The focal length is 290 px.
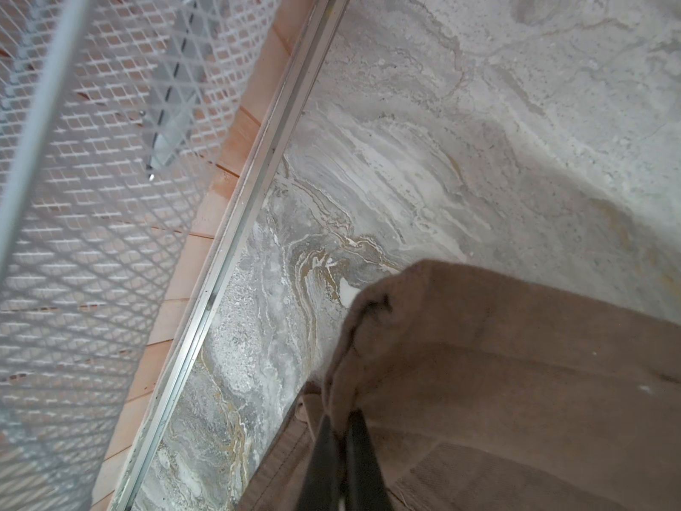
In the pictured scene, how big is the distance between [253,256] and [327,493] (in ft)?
0.66

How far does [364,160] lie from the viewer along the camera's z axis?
8.64 inches

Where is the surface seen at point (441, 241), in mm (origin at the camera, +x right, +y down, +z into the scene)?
(70, -9, 200)

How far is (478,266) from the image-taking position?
0.628 ft

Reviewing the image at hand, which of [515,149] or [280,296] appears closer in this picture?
[515,149]

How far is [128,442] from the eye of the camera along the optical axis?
1.070 ft

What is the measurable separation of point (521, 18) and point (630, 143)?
0.333ft

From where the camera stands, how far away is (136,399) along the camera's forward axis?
0.31 meters

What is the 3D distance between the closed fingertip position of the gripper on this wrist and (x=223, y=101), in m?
0.11

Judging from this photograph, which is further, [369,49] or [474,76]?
[369,49]

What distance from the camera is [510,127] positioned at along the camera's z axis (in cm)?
19.1

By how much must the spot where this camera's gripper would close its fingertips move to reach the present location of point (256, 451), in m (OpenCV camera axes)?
(-0.069, 0.099, 0.141)

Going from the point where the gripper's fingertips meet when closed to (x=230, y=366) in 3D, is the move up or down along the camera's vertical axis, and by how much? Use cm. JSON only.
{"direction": "down", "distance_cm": 3.7}

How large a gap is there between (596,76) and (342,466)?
0.797 feet

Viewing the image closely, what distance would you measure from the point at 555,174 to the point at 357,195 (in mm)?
128

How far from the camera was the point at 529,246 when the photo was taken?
0.602 ft

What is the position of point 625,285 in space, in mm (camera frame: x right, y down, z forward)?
(168, 17, 168)

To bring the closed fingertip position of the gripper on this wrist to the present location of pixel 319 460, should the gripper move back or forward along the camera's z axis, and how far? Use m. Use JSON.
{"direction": "back", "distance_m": 0.023}

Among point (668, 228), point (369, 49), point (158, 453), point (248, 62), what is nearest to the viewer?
point (248, 62)

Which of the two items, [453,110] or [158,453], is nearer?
[453,110]

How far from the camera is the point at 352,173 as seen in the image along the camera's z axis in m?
0.22

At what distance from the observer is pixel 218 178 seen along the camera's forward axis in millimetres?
285

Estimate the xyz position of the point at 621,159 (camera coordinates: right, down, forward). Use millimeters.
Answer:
(167, -53, 172)

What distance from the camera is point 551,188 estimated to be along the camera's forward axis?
182 mm

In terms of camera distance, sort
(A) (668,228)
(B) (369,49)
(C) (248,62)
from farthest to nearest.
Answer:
(B) (369,49), (A) (668,228), (C) (248,62)

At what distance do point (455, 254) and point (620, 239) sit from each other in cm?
9.1

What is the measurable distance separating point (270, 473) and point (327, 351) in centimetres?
10.3
